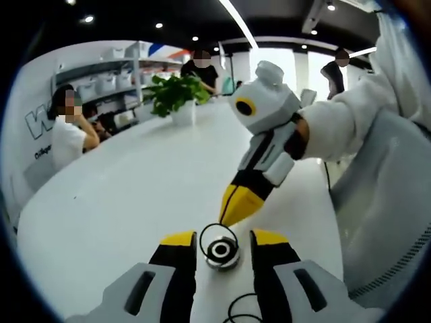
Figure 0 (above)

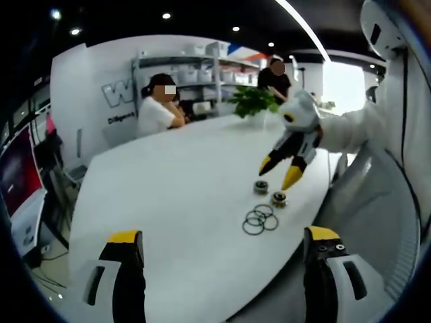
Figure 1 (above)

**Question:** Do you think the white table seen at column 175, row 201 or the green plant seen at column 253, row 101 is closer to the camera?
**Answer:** the white table

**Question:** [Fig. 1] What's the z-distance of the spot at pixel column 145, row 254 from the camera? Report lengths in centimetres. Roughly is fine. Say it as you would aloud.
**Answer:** twenty-one centimetres

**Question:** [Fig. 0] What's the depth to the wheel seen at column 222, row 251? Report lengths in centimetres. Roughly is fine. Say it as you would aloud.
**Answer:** thirteen centimetres

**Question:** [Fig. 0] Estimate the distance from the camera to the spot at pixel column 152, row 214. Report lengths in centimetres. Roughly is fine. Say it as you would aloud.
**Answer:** twenty-one centimetres

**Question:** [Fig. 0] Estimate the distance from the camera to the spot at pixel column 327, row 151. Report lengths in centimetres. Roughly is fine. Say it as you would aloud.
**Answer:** seventeen centimetres

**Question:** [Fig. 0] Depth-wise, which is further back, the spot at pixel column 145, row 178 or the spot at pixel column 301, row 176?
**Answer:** the spot at pixel column 145, row 178

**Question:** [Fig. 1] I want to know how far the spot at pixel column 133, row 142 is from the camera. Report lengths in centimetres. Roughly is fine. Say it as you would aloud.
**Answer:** ninety-two centimetres

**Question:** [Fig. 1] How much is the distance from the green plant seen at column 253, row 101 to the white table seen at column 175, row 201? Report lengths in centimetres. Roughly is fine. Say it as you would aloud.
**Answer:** seventy-nine centimetres

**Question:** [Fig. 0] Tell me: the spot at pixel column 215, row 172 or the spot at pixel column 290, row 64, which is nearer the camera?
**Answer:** the spot at pixel column 215, row 172

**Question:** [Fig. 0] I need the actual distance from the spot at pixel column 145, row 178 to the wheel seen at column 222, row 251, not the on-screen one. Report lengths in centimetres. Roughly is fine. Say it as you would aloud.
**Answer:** twenty-six centimetres

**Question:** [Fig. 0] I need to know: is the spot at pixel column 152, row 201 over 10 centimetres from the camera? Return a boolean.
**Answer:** true

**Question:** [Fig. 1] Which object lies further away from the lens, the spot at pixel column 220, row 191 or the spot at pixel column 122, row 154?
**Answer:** the spot at pixel column 122, row 154

